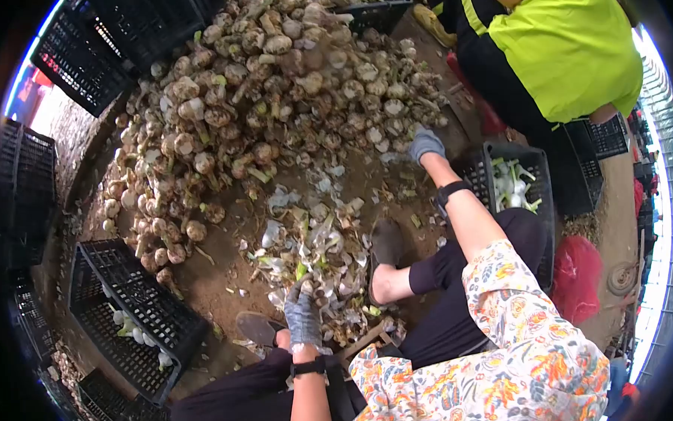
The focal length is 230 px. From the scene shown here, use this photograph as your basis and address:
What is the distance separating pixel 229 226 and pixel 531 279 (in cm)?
65.9

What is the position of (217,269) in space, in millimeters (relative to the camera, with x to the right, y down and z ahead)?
(-341, 169, 579)

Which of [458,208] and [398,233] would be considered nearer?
[458,208]

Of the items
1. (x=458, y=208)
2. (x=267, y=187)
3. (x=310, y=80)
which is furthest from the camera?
(x=267, y=187)

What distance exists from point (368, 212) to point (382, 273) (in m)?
0.179

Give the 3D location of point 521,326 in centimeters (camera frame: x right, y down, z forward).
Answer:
(20.0, 12.8, 16.4)

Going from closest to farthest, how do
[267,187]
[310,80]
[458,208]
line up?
1. [458,208]
2. [310,80]
3. [267,187]

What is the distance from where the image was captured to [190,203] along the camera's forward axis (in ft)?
1.652

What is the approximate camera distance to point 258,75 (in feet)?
1.272

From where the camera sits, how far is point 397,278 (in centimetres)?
52.0

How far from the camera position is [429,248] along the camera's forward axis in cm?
65.8

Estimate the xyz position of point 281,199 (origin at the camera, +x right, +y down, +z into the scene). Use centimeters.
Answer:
(-14.8, -3.0, 60.7)

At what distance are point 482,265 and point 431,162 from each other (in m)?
0.233

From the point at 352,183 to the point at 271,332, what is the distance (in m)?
0.467

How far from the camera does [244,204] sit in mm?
601

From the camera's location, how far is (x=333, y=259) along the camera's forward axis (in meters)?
0.597

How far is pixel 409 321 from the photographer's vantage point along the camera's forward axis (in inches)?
25.49

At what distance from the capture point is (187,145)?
404 mm

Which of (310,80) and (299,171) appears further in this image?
(299,171)

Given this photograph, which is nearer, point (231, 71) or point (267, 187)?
point (231, 71)

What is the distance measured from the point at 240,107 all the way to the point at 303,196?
0.943 feet

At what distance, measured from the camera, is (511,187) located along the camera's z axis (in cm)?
51.1

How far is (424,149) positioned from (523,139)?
0.690 m
